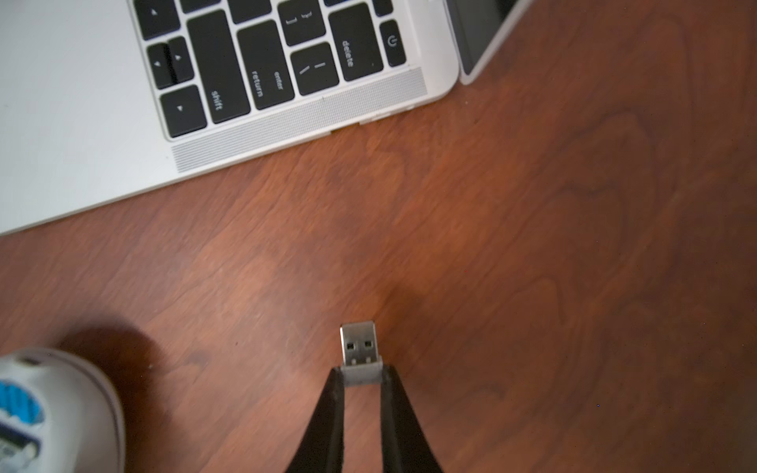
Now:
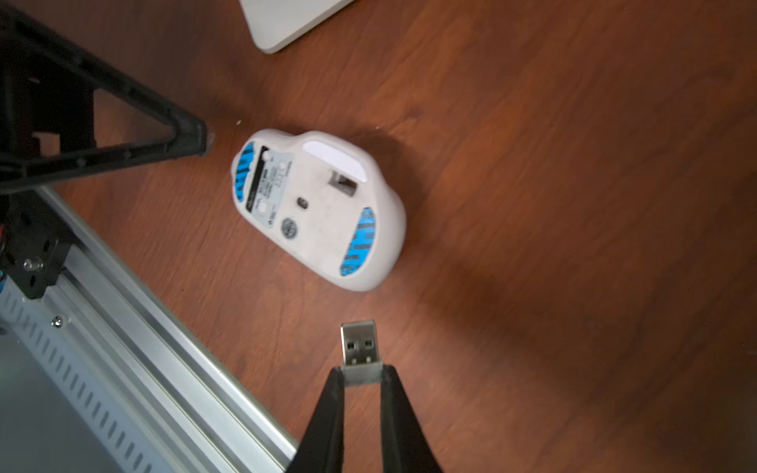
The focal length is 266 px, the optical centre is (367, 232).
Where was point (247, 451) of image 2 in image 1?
out of view
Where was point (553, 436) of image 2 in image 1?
out of view
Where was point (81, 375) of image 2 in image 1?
out of view
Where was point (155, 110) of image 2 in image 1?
moved
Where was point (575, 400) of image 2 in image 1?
out of view
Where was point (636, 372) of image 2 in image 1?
out of view
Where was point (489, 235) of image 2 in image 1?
out of view
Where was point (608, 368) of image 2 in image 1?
out of view
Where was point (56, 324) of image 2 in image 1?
out of view
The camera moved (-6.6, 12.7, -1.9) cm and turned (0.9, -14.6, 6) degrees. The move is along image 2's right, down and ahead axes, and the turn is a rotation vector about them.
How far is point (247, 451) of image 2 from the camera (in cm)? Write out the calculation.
Match in image 1: out of view, so can't triangulate
Estimated depth ≈ 19.0 cm
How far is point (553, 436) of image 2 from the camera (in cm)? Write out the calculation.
Match in image 1: out of view, so can't triangulate
Estimated depth ≈ 13.9 cm
